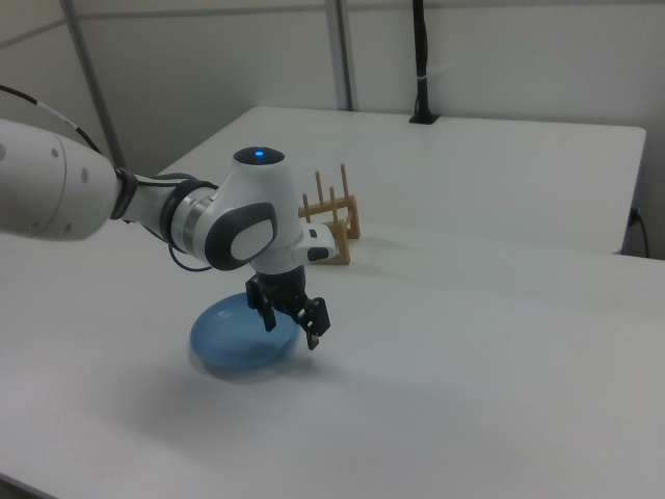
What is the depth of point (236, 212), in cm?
80.3
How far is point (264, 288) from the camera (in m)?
0.953
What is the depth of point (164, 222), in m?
0.843
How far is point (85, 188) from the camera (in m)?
0.621
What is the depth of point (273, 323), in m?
1.075
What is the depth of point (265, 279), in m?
0.938
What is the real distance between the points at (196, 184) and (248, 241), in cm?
11.7
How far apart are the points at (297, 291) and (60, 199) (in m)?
0.425
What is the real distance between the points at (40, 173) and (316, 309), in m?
0.475
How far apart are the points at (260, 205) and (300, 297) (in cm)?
20.1
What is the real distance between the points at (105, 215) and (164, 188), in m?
0.200
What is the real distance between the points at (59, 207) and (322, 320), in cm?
47.1
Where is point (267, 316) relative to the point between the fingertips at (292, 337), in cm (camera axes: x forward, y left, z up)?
0.0, 4.2, 3.5
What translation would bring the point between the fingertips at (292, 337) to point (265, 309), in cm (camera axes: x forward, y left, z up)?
-3.3, 4.2, 5.0
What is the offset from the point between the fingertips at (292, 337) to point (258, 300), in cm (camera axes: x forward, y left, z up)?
0.1, 5.7, 6.1
